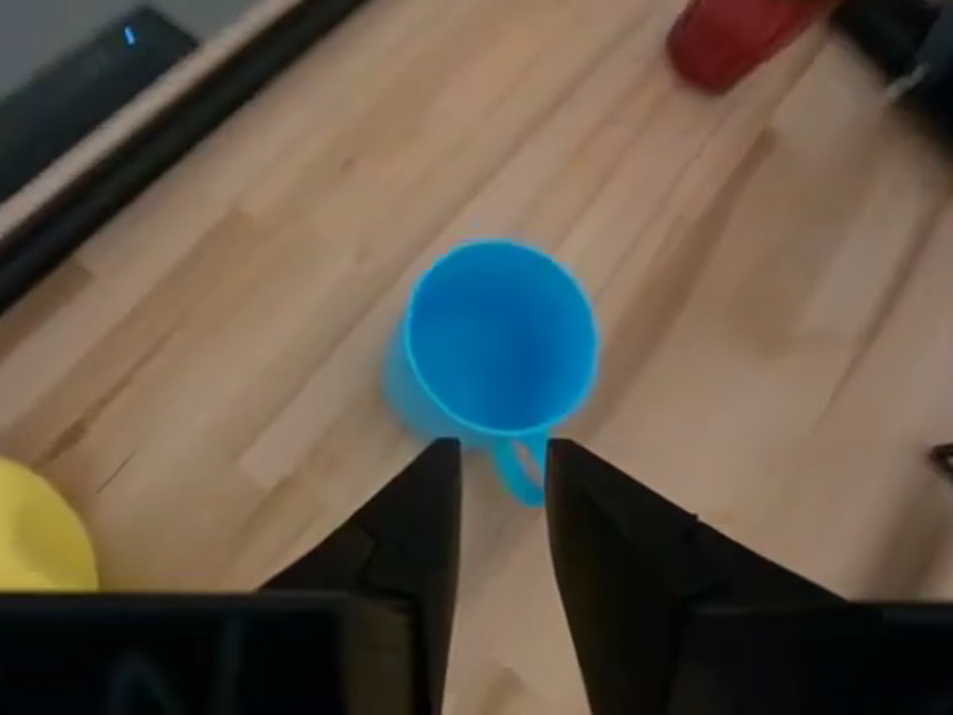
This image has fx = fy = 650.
1. In this view, is the handle at (525, 483) located to the left of the fingertips?
no
2. If the blue mug at (491, 368) were slid to the handle at (525, 483), which way would it move in the image, down or up?
down
